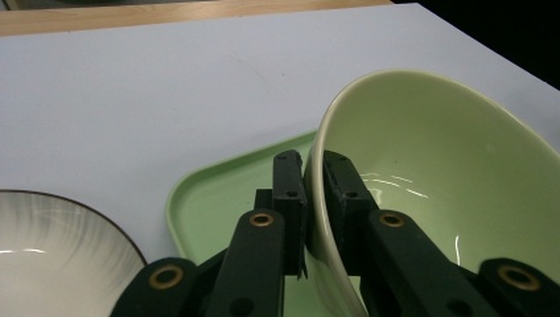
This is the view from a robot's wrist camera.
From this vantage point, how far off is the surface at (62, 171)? About 19.7 cm
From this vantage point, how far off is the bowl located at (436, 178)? About 17.8 cm
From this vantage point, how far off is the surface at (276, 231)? About 6.7 cm
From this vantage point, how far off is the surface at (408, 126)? About 17.2 cm
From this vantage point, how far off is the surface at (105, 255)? About 15.1 cm
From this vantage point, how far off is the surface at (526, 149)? About 14.4 cm
